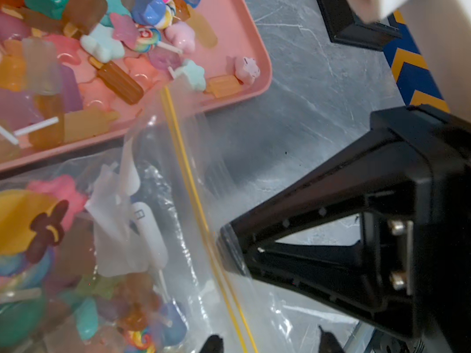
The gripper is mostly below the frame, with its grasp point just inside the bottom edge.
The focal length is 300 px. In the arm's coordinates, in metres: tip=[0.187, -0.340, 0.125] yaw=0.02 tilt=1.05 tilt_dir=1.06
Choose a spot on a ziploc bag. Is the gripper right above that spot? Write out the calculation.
Ziploc bag: pixel (50, 300)
Spot straight below the gripper: (173, 334)
Offset right in the picture ≈ -0.054 m
Offset up in the picture ≈ 0.014 m
Picture right, in the arm's axes = (cos(yaw), sin(yaw)) = (cos(0.02), sin(0.02)) = (1.000, 0.020)
Picture up, in the arm's axes = (-sin(yaw), cos(yaw)) = (-0.020, 1.000)
Move = offset right · picture right + offset up · picture up = -0.054 · (1.000, 0.020) + 0.014 · (-0.020, 1.000) = (-0.054, 0.013) m
Target = tip + move = (0.187, -0.340) + (-0.054, 0.013) = (0.133, -0.327) m
Distance to move = √((-0.054)² + 0.013²) = 0.056 m
Lined up (within 0.02 m)? 0.056 ≥ 0.02, so no
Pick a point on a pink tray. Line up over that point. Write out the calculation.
Pink tray: pixel (224, 10)
Spot straight below the gripper: (173, 334)
Offset right in the picture ≈ 0.028 m
Offset up in the picture ≈ 0.247 m
Picture right, in the arm's axes = (cos(yaw), sin(yaw)) = (cos(0.02), sin(0.02)) = (1.000, 0.020)
Picture up, in the arm's axes = (-sin(yaw), cos(yaw)) = (-0.020, 1.000)
Move = offset right · picture right + offset up · picture up = 0.028 · (1.000, 0.020) + 0.247 · (-0.020, 1.000) = (0.023, 0.248) m
Target = tip + move = (0.187, -0.340) + (0.023, 0.248) = (0.210, -0.092) m
Distance to move = √(0.023² + 0.248²) = 0.249 m
Lined up before the move (within 0.02 m)? 0.249 ≥ 0.02, so no
